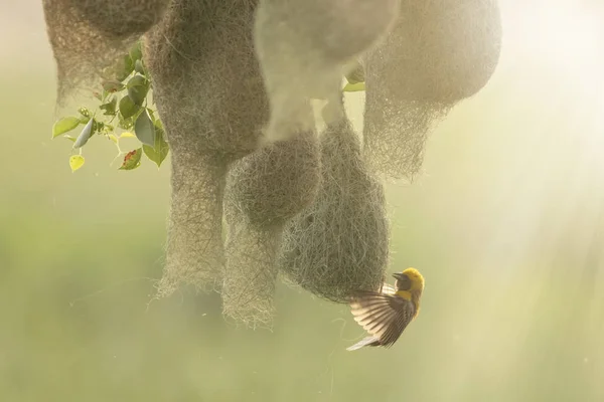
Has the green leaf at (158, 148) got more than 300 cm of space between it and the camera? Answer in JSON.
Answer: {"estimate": false}
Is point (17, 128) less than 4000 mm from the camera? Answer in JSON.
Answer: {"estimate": true}
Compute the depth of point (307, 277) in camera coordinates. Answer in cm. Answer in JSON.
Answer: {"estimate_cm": 137.9}
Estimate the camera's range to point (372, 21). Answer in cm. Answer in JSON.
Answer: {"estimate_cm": 95.0}
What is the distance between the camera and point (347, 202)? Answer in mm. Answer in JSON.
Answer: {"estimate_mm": 1345}
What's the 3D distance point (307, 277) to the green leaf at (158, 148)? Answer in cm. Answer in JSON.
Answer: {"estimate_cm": 28.5}
